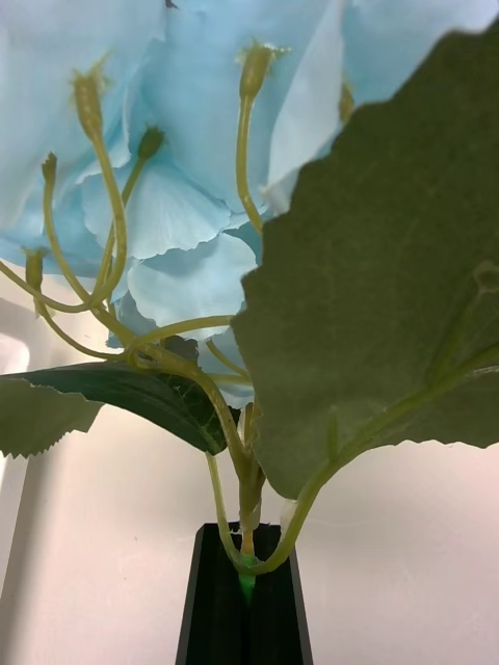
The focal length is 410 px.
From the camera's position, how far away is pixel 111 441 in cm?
27.0

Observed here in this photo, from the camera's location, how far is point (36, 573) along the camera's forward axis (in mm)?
252

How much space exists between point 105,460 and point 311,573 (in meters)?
0.153

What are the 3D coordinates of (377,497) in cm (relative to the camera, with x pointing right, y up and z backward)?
(8.9, -11.2, -27.6)

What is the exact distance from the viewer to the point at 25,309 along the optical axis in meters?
0.281

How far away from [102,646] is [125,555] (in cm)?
5.3

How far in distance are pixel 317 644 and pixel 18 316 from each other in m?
0.293

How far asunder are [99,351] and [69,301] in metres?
0.042

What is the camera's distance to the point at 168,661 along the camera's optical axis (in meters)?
0.249

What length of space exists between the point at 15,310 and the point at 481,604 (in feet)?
1.223

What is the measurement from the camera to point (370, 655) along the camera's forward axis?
0.847ft

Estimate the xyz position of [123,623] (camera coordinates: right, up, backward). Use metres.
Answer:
(-0.077, -0.182, -0.251)

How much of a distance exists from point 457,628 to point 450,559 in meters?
0.042

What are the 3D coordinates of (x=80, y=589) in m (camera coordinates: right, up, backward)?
(-0.104, -0.161, -0.252)

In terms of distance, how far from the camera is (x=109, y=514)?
0.262 meters

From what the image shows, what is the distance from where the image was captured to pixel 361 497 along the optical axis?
275 mm

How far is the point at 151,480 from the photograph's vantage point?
0.267 metres

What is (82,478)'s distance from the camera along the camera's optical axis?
0.264 meters
